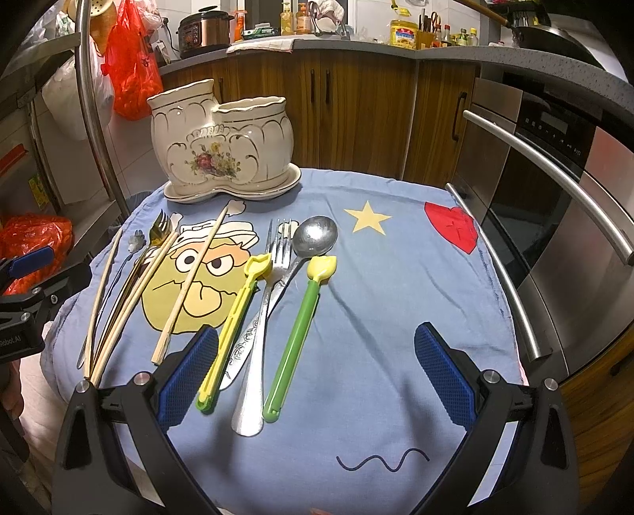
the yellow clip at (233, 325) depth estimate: 158 mm
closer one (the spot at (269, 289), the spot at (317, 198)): the spot at (269, 289)
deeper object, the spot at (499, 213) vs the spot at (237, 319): the spot at (499, 213)
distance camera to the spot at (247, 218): 263 mm
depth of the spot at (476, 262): 209 mm
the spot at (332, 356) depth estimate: 151 mm
